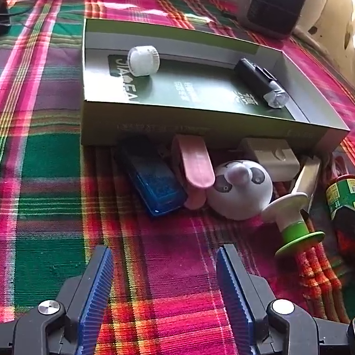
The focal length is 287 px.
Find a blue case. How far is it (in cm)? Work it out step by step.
Location: (152, 179)
Endpoints: (132, 185), (167, 164)
Size in the image = √((167 - 132)² + (185 - 164)²) = 41 px
True size ≈ 2.4 cm
Distance from the camera = focal length × true size / size in the image = 287 × 2.4 / 41 = 16.8 cm
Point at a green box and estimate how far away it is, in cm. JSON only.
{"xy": [201, 123], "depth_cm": 18.3}
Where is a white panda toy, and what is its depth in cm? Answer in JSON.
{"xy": [241, 188], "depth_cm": 16.7}
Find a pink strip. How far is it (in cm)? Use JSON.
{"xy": [196, 167], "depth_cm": 16.4}
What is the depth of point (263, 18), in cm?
43.0
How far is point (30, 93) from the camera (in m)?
0.20
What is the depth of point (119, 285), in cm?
13.2
